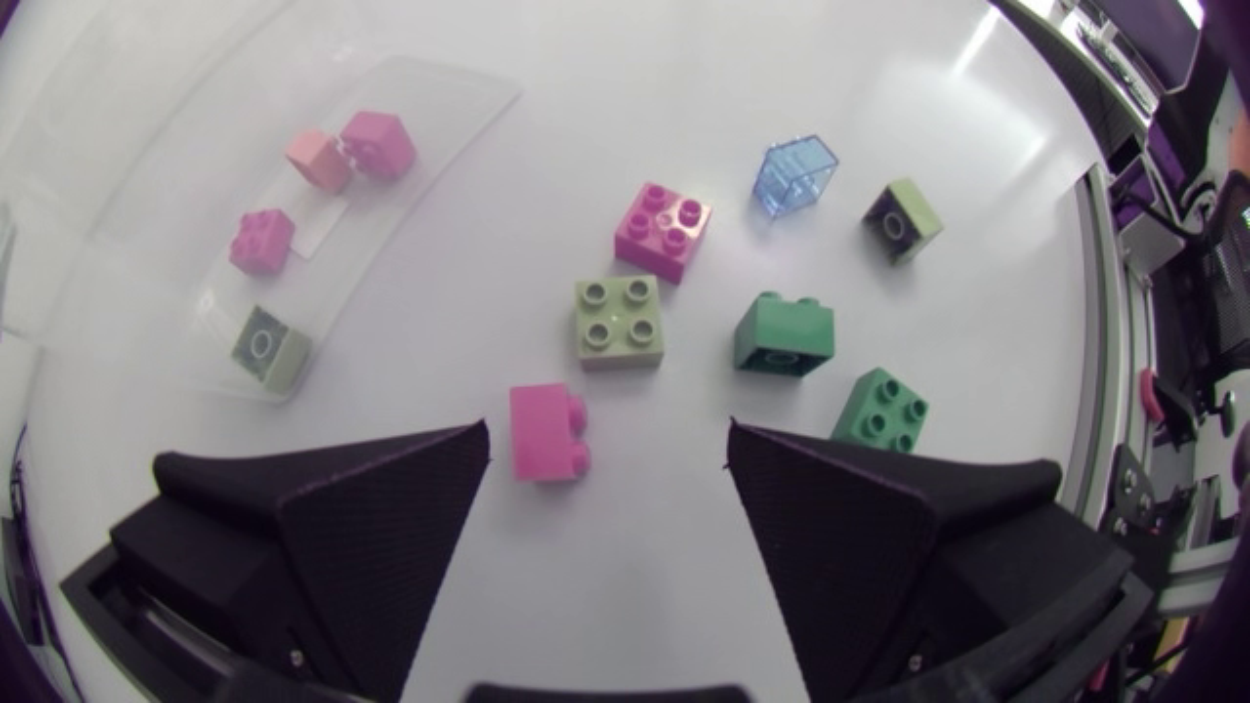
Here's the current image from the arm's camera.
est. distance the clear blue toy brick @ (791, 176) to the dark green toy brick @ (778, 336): 7.8 cm
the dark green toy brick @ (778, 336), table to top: 3.2 cm
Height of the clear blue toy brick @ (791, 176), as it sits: 3.1 cm
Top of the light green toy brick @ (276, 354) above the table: 2.6 cm
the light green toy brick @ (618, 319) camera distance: 16.5 cm
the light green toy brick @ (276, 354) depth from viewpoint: 16.0 cm
